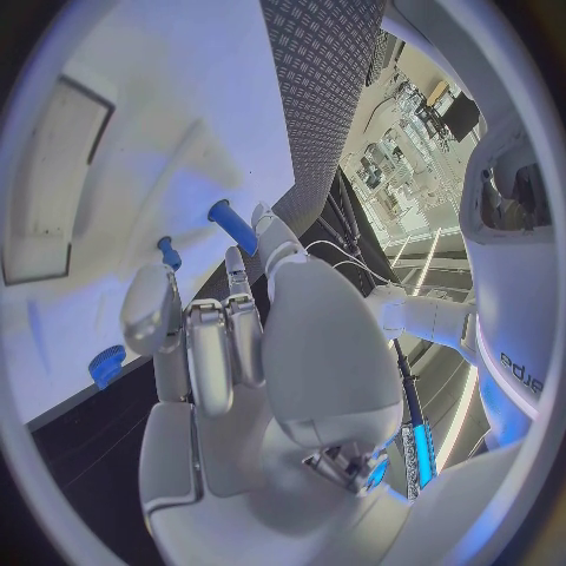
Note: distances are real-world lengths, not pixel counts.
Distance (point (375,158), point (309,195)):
3.582 m
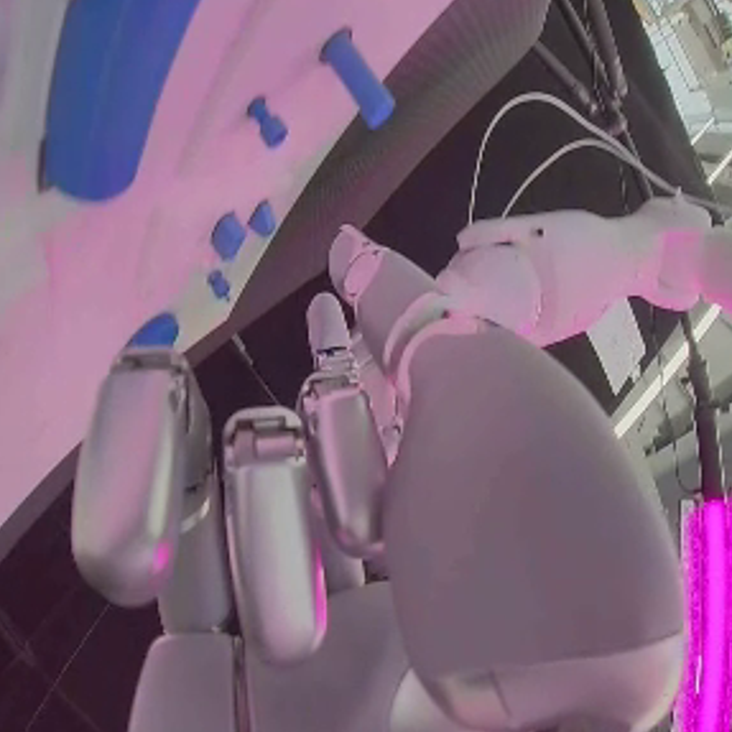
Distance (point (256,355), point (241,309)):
0.639 m
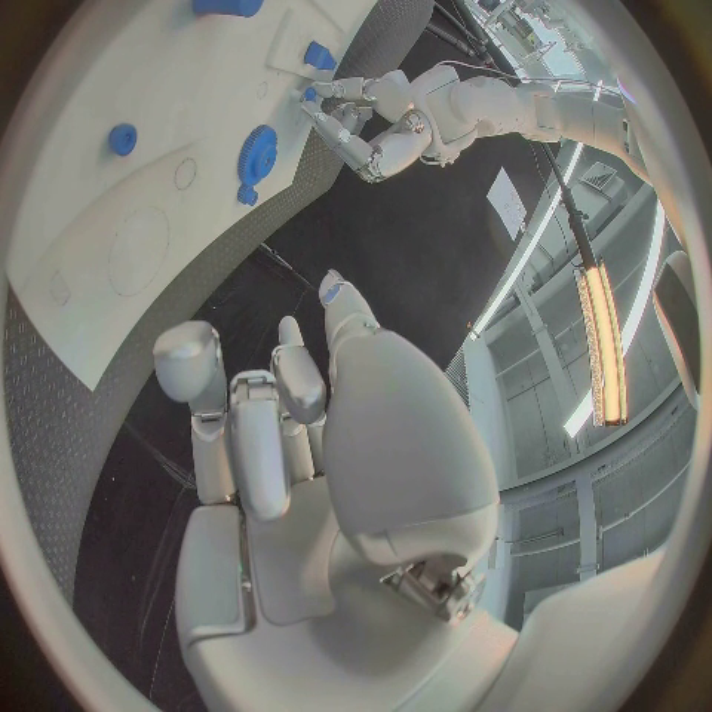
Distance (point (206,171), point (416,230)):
0.991 m
